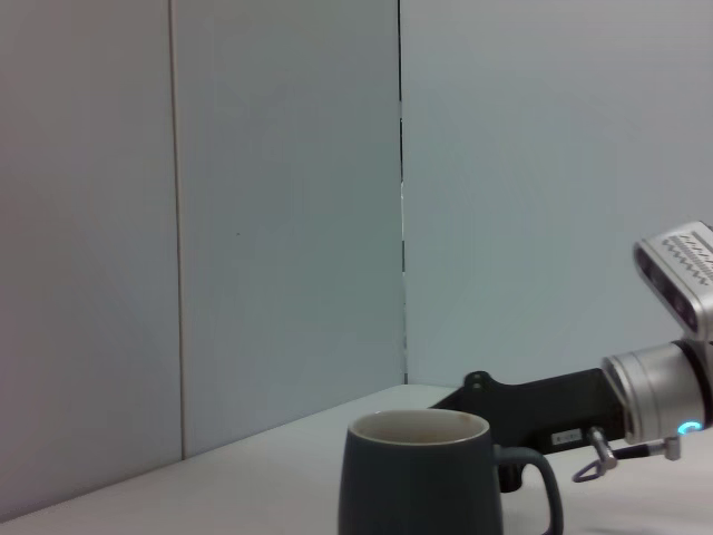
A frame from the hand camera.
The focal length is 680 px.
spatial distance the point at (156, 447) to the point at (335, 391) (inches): 10.3
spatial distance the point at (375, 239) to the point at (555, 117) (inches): 10.3
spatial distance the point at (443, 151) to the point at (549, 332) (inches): 10.6
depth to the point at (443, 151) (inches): 35.1
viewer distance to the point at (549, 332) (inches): 32.8
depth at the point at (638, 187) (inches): 30.2
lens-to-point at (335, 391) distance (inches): 31.8
